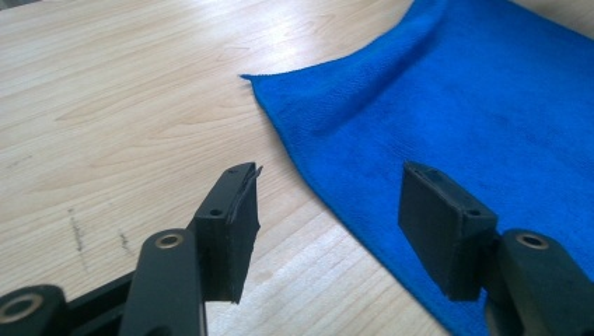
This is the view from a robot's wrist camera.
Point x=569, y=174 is 0.0 in above the work surface.
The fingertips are 2.5 in off the work surface.
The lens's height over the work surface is 6.4 in.
